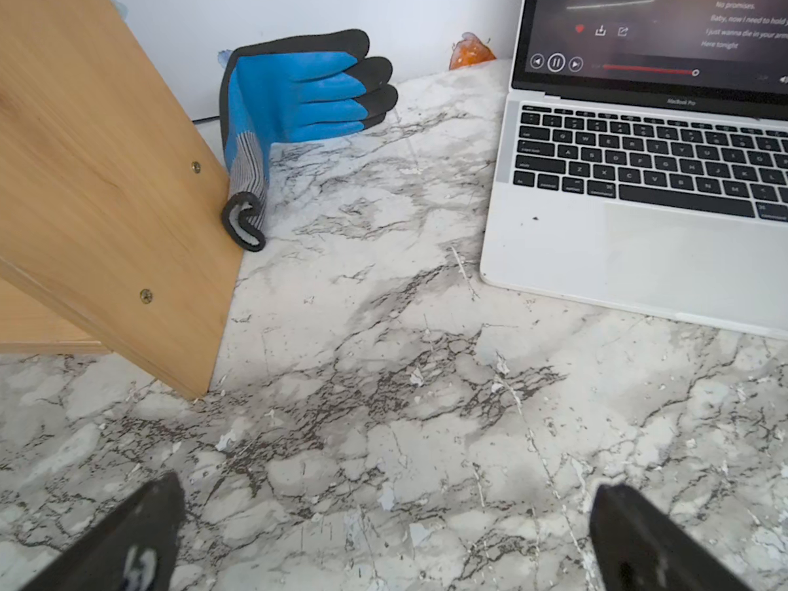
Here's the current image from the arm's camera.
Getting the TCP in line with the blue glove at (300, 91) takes 3 inches to the left and 1 inch up.
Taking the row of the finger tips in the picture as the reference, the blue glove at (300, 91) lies above it.
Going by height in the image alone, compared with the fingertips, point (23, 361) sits higher.
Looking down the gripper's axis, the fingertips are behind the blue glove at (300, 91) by 13 inches.
